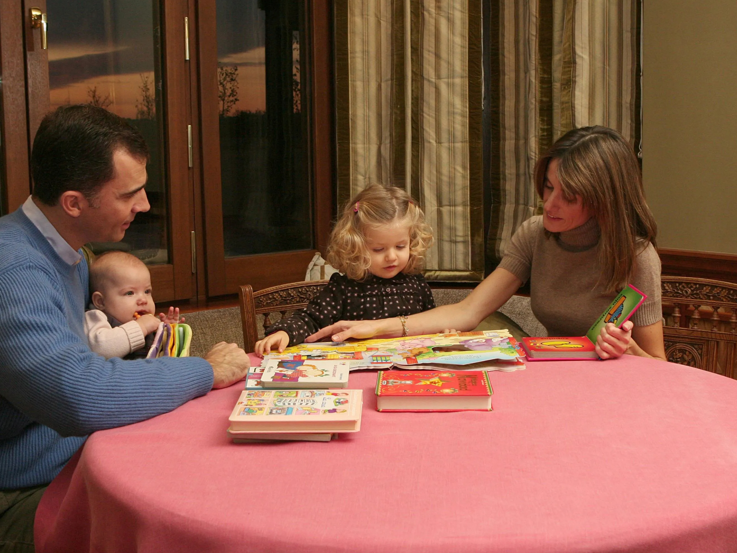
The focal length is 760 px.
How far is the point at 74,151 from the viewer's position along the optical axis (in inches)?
62.6

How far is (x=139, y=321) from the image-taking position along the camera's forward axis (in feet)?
6.66

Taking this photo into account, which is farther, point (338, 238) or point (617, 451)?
point (338, 238)

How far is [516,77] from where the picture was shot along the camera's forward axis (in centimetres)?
305

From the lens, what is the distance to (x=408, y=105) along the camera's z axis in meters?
3.09

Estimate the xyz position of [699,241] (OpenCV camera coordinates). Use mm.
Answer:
(1214, -127, 2786)

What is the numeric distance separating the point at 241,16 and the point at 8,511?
2.15 m

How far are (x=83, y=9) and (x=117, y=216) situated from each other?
4.43 ft

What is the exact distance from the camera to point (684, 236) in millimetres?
2831

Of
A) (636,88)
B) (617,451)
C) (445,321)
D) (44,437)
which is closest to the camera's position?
(617,451)

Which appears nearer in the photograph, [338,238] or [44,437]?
[44,437]

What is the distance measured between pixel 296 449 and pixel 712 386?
0.86 m

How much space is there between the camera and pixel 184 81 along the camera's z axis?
9.46ft

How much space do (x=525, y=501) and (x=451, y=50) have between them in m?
2.37

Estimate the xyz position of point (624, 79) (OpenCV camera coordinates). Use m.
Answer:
(1.00, -0.77, 2.95)

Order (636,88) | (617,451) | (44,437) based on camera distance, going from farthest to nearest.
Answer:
(636,88) > (44,437) > (617,451)

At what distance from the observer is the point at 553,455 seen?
115cm

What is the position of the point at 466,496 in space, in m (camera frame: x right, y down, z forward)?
(0.13, 0.29, 1.00)

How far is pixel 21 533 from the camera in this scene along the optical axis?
4.77 feet

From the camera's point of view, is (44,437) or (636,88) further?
(636,88)

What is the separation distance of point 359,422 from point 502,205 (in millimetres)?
2048

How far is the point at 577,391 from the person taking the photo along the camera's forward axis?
4.89 feet

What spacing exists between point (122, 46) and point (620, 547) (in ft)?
8.21
